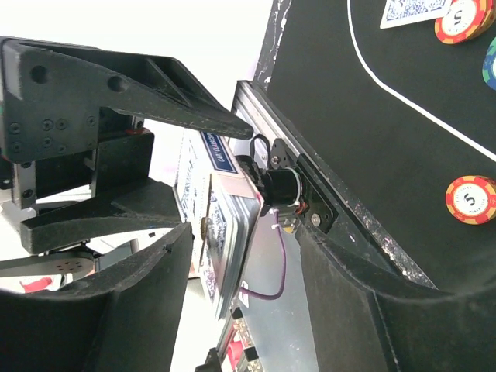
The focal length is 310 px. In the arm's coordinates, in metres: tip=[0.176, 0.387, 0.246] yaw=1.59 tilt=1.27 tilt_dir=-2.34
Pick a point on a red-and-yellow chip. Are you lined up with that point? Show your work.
Red-and-yellow chip: pixel (470, 194)
Spot straight below the gripper: (245, 229)
Gap right in the image ≈ -0.018 m (as if seen from straight overhead; perspective puts the point's pixel right of the landing spot)
Gap up in the image ≈ 0.004 m
Image right, in the arm's axes = (cos(yaw), sin(yaw)) = (cos(1.59), sin(1.59)) = (-0.019, 1.000)
Image up, in the arm's axes = (-sin(yaw), cos(yaw)) = (-1.000, -0.019)
Move = gap right × image right + gap up × image up = -0.018 × (-0.019, 1.000) + 0.004 × (-1.000, -0.019) = (-0.004, -0.018) m
Target = tip + move = (0.176, 0.387) + (-0.004, -0.018) = (0.172, 0.369) m
Length of the move = √((-0.004)² + (-0.018)²) = 0.018 m
Lined up (within 0.02 m)? 0.018 < 0.02, so yes
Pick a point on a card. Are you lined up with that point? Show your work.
Card: pixel (400, 12)
Spot straight below the gripper: (245, 229)
Gap right in the image ≈ -0.102 m (as if seen from straight overhead; perspective puts the point's pixel right of the landing spot)
Gap up in the image ≈ 0.180 m
Image right, in the arm's axes = (cos(yaw), sin(yaw)) = (cos(1.59), sin(1.59)) = (-0.019, 1.000)
Image up, in the arm's axes = (-sin(yaw), cos(yaw)) = (-1.000, -0.019)
Move = gap right × image right + gap up × image up = -0.102 × (-0.019, 1.000) + 0.180 × (-1.000, -0.019) = (-0.178, -0.105) m
Target = tip + move = (0.176, 0.387) + (-0.178, -0.105) = (-0.002, 0.282) m
Length of the move = √((-0.178)² + (-0.105)²) = 0.207 m
Lined up (within 0.02 m)? 0.207 ≥ 0.02, so no
